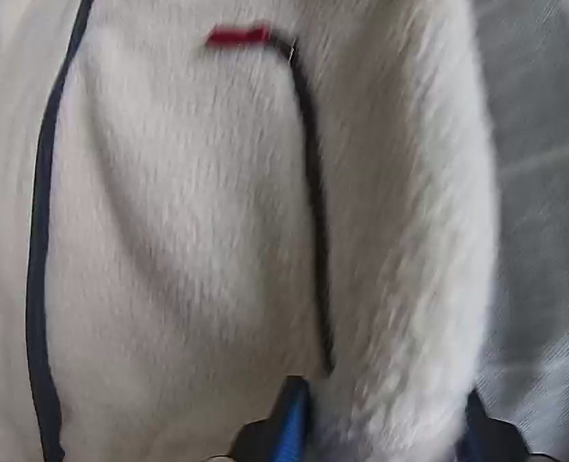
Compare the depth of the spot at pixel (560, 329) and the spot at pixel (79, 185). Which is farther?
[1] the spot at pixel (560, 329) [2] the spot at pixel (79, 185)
2
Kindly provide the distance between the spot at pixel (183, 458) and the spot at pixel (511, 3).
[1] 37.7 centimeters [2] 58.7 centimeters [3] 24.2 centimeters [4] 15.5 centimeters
3
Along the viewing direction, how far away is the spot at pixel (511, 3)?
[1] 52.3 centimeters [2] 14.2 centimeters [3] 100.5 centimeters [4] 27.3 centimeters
2
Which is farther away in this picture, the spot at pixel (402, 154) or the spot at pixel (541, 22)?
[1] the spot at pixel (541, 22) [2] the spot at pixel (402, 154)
1
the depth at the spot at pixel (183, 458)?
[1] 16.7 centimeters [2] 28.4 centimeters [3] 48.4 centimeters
1
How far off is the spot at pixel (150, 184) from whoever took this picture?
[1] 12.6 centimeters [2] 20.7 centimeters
2
